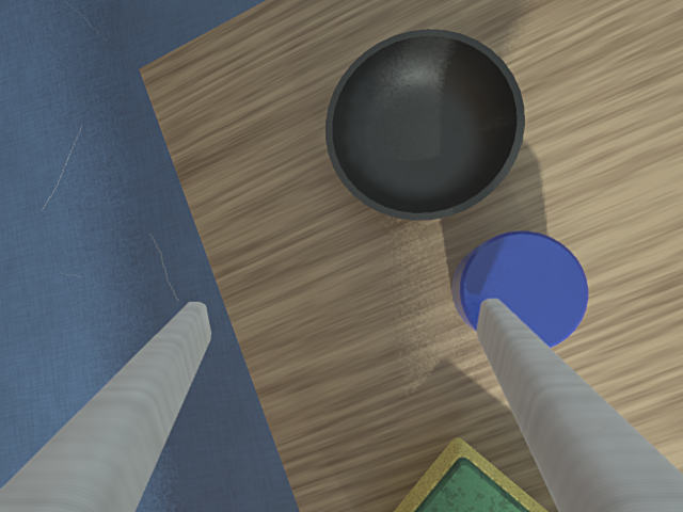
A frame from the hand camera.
Question: What is the direct line distance between the bowl near (425,125) and the cylinder near (524,283)?
Answer: 8.7 centimetres

Question: What is the direct line distance between the spot at (149,31) and the spot at (306,325)?
Answer: 18.2 centimetres

Question: What is the direct line distance between the spot at (60,74) and the spot at (351,490)?
Answer: 27.1 centimetres

Question: What is the direct line distance between the spot at (336,158) and the spot at (155,498)?
Answer: 18.9 centimetres

Question: In this picture, how far from the camera is the spot at (149,31)?
Answer: 22.6 centimetres

Question: Pick the nearer of the cylinder near (524,283) and the bowl near (425,125).
Answer: the cylinder

